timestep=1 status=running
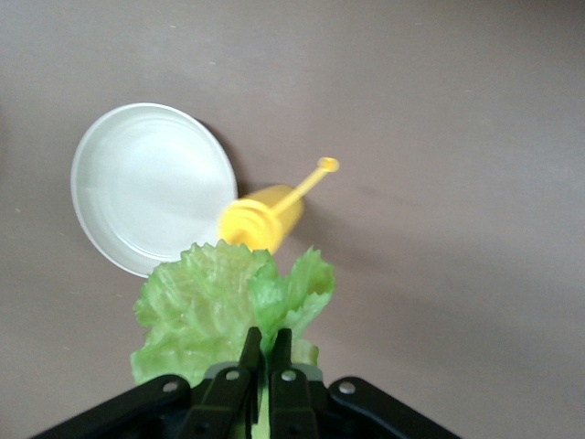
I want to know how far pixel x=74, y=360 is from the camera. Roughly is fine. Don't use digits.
nineteen inches
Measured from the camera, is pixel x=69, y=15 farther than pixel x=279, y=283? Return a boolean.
true
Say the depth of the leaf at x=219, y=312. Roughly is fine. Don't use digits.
seven inches
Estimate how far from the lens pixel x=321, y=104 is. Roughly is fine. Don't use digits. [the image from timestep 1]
fifteen inches
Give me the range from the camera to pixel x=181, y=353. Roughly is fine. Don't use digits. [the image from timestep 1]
seven inches
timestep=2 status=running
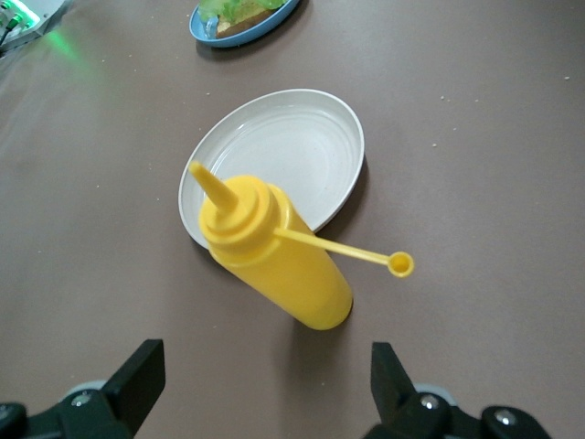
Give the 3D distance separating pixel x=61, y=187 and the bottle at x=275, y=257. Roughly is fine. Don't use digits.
nineteen inches
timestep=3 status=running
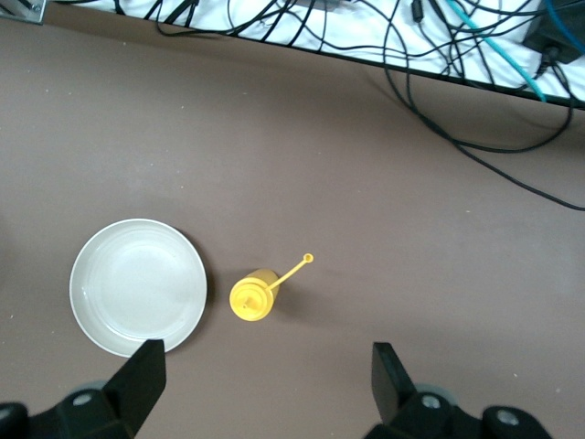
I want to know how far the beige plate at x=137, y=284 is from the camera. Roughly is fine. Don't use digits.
twenty inches
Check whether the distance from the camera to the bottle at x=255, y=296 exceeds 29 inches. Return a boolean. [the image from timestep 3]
false
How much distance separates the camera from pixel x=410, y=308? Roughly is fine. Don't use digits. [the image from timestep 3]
twenty inches
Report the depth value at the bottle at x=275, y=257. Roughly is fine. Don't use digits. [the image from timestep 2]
seven inches
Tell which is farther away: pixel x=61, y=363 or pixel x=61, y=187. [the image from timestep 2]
pixel x=61, y=187
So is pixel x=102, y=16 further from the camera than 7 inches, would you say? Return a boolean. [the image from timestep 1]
true
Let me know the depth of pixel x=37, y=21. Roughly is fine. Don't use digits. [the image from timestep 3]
twenty-two inches
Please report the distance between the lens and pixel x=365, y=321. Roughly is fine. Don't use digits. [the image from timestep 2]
eleven inches
